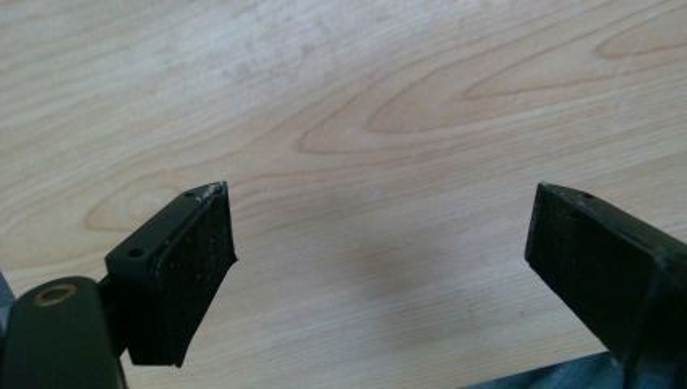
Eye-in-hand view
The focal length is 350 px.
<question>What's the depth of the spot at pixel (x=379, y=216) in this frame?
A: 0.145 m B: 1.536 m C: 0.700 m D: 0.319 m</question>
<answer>A</answer>
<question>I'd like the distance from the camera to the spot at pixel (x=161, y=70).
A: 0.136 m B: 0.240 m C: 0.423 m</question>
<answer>A</answer>
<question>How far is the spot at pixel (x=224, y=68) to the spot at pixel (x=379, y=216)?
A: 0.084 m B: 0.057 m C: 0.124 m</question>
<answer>A</answer>
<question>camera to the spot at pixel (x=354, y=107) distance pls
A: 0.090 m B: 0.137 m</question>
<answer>B</answer>
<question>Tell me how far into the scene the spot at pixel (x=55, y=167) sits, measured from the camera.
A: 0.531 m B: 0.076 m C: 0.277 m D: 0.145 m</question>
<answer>D</answer>
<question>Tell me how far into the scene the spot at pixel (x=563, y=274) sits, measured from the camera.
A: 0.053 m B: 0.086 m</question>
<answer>B</answer>
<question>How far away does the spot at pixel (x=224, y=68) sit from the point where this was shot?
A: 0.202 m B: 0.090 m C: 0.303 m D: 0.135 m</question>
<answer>D</answer>
